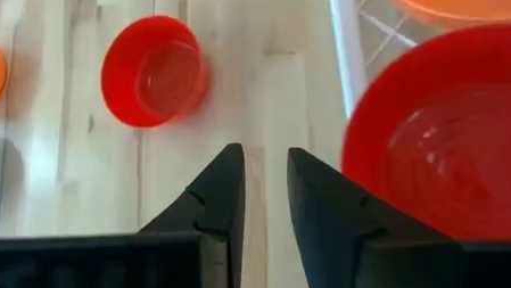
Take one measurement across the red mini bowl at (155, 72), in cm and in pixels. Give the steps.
Real span ≈ 11.1 cm
Edges: (134, 22), (169, 120)
Span in the image = √((169 − 134)² + (120 − 22)²) = 104 px
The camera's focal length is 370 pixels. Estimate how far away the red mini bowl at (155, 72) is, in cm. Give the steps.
Depth = focal length × real span ÷ span in the image = 370 × 11.1 ÷ 104 = 39.5 cm
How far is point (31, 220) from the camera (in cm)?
44.7
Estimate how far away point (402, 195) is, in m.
0.17
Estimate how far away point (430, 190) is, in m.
0.17
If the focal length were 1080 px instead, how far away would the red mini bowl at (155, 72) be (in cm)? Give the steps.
Depth = focal length × real span ÷ span in the image = 1080 × 11.1 ÷ 104 = 115.3 cm
